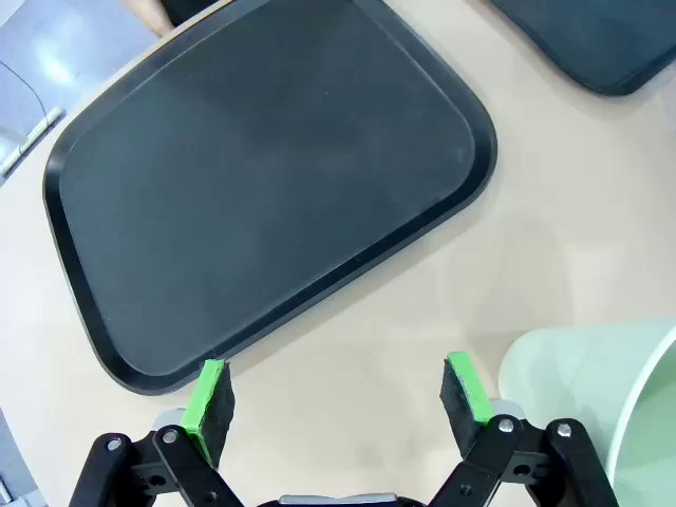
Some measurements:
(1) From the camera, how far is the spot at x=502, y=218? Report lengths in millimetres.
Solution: about 250 millimetres
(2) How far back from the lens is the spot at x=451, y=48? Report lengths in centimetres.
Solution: about 26.9 centimetres
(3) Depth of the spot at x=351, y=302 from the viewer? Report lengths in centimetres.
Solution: about 25.5 centimetres
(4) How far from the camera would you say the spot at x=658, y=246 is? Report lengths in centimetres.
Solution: about 23.1 centimetres
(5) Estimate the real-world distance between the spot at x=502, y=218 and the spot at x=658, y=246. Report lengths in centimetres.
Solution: about 14.7 centimetres
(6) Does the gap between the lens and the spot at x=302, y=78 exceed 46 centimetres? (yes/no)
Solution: no
